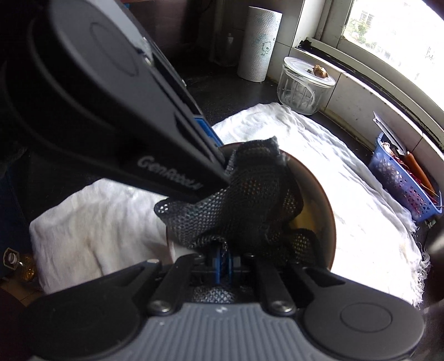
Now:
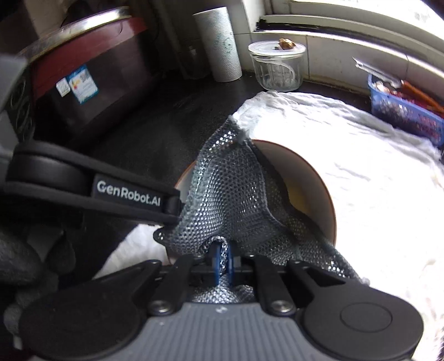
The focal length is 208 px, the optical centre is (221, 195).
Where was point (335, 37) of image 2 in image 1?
[366, 87]
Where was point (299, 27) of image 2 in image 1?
[338, 63]
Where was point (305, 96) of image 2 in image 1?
[314, 125]
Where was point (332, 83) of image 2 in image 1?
[343, 125]
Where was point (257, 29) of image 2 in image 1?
[299, 47]
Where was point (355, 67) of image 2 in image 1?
[372, 121]
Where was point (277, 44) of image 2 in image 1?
[311, 68]
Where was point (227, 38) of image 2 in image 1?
[268, 42]
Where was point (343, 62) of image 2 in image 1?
[363, 111]
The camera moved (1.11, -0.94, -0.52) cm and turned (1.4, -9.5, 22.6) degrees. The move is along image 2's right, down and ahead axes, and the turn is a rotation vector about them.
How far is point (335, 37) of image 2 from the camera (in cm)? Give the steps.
Same point in image 1: (366, 87)
Lens distortion: too large to triangulate
Depth by eye ≈ 25.0 cm
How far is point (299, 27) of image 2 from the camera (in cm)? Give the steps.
Same point in image 1: (338, 63)
Lens distortion: too large to triangulate
Depth by eye ≈ 30.5 cm
